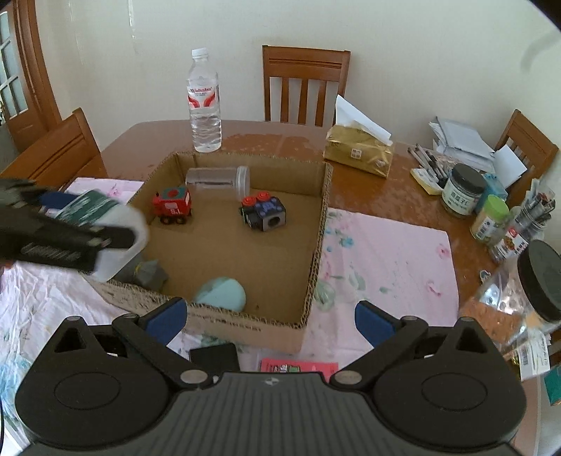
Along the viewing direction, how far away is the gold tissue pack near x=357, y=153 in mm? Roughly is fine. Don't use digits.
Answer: Four hundred forty-five millimetres
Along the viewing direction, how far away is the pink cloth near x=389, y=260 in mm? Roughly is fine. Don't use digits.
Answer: Three hundred twenty-seven millimetres
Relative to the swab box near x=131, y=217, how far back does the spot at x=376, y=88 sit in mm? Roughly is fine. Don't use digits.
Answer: Eight hundred six millimetres
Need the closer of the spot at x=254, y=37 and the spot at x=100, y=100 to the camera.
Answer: The spot at x=254, y=37
